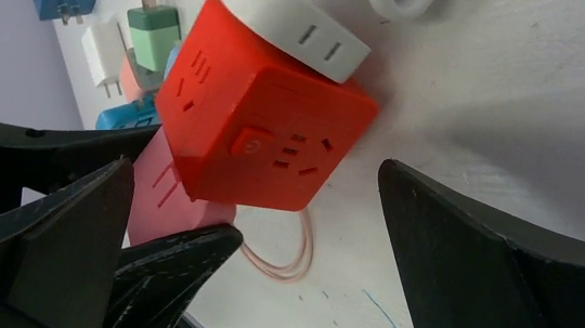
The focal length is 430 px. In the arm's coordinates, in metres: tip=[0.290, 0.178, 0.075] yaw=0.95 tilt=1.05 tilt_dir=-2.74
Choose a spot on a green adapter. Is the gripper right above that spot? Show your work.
Green adapter: pixel (152, 31)
Spot straight below the gripper: (293, 158)
Offset right in the image ≈ -0.190 m
Offset up in the image ≈ 0.012 m
Image right, in the arm's axes = (cos(yaw), sin(yaw)) = (cos(0.95), sin(0.95)) = (0.582, 0.813)
Image up, in the arm's axes = (-sin(yaw), cos(yaw)) = (-0.813, 0.582)
Move = offset right × image right + offset up × image up = -0.190 × (0.582, 0.813) + 0.012 × (-0.813, 0.582) = (-0.120, -0.147) m
Target = tip + move = (0.290, 0.178) + (-0.120, -0.147) = (0.170, 0.031) m
Distance to move = √((-0.120)² + (-0.147)²) = 0.190 m
Lined up (within 0.02 m)? 0.190 ≥ 0.02, so no
